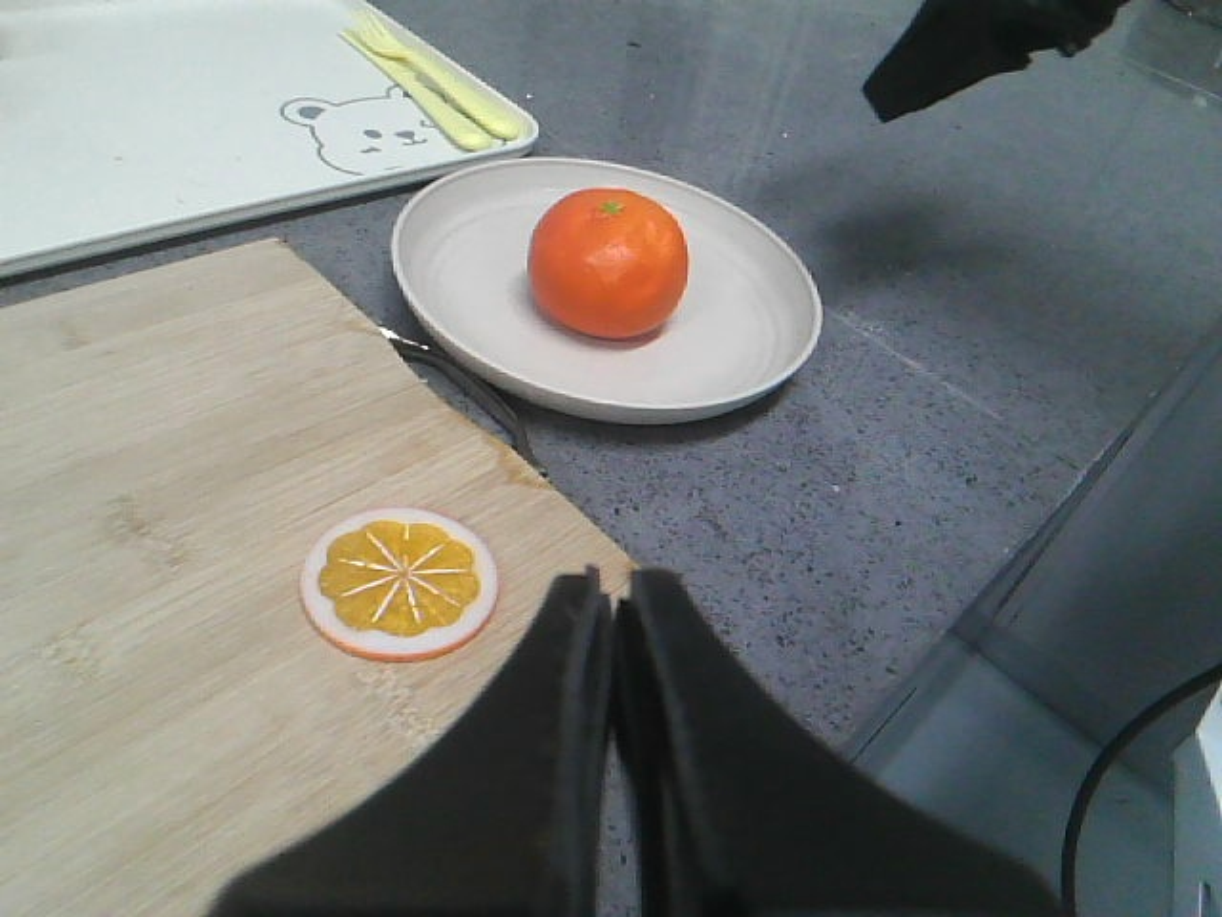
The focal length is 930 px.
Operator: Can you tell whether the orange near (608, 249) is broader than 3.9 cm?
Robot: yes
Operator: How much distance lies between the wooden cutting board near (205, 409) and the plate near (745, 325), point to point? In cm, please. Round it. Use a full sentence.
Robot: Taking depth into account, the wooden cutting board near (205, 409) and the plate near (745, 325) are 25 cm apart.
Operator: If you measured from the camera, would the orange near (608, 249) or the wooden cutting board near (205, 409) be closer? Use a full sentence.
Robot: Of the wooden cutting board near (205, 409) and the orange near (608, 249), the one nearer the lens is the wooden cutting board.
